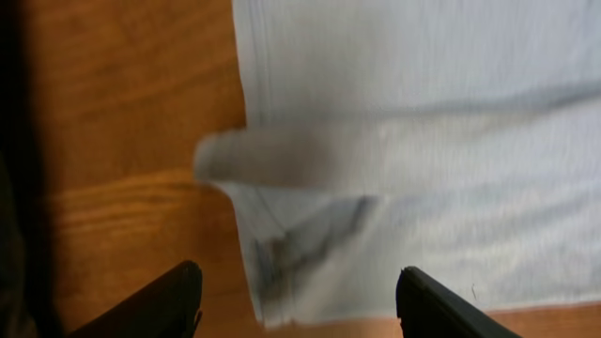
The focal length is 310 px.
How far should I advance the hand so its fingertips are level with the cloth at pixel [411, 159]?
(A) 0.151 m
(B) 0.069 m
B
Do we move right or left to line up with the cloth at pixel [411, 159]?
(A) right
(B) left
A
